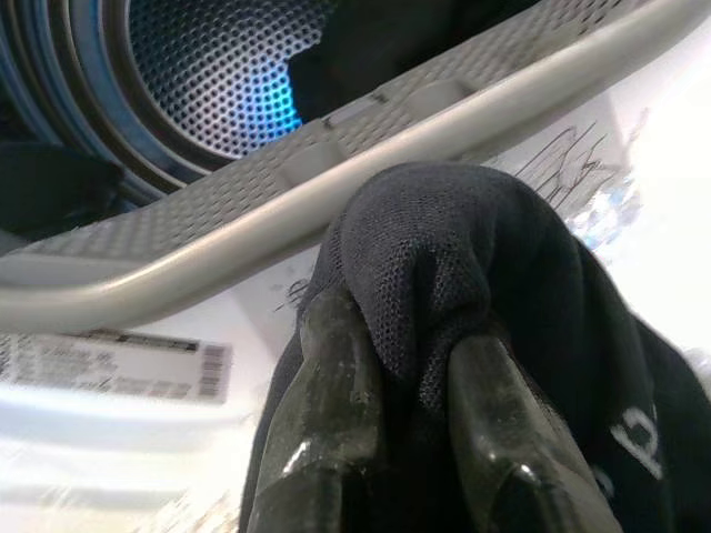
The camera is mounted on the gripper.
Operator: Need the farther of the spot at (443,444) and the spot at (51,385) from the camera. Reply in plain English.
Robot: It's the spot at (51,385).
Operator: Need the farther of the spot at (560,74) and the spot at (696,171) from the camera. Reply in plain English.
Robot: It's the spot at (696,171).
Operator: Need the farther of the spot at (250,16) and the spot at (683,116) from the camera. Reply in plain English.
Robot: It's the spot at (250,16).
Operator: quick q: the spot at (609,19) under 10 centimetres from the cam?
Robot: no
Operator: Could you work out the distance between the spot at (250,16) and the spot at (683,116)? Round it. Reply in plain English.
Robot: About 61 centimetres, straight-line.
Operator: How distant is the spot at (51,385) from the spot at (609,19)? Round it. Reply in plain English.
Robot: Roughly 23 centimetres in a straight line.
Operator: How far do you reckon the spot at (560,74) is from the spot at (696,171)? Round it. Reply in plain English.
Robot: Just about 8 centimetres.
